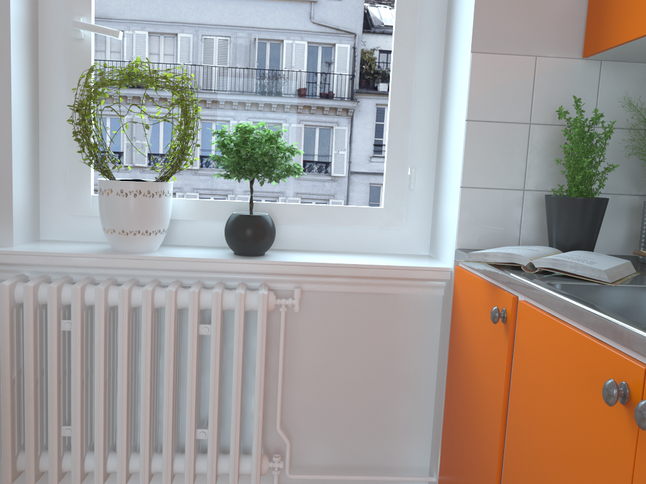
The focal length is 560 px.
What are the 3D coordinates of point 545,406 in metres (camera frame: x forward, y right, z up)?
(1.05, 0.45, -0.32)

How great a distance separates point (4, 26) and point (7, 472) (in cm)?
125

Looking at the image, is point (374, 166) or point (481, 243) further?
point (374, 166)

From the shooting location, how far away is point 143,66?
1.75 metres

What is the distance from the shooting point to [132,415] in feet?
5.41

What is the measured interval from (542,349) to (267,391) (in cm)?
91

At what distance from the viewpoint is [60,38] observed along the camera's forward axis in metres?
1.74

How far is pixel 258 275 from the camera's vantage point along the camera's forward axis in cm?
166

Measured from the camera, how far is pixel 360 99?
5.90ft

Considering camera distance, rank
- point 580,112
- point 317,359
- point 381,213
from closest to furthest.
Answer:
point 580,112, point 317,359, point 381,213

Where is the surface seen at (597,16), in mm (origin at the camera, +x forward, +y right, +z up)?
(1488, 774, 586)

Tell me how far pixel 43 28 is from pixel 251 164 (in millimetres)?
786

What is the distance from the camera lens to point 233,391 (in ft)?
5.18

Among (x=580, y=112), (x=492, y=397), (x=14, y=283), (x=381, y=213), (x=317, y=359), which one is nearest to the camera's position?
(x=492, y=397)

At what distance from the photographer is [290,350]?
1.71 meters

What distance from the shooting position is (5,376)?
154cm

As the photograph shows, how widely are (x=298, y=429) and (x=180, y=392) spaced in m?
0.38

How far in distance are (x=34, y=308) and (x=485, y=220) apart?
1284mm

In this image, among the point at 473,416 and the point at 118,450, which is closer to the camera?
the point at 473,416

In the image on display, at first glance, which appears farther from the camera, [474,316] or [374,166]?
[374,166]

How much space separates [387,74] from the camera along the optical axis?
179 centimetres

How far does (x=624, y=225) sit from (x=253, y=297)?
1.10 metres

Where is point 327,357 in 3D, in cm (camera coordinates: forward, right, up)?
(172, 7, -37)
